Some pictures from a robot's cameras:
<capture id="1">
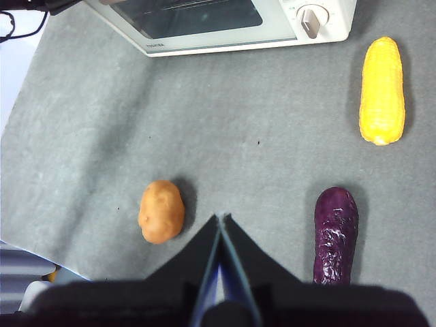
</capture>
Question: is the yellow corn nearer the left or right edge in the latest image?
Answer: right

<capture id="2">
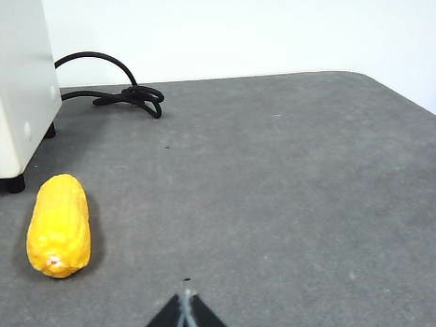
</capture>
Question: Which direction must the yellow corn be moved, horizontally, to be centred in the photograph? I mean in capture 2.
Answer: right

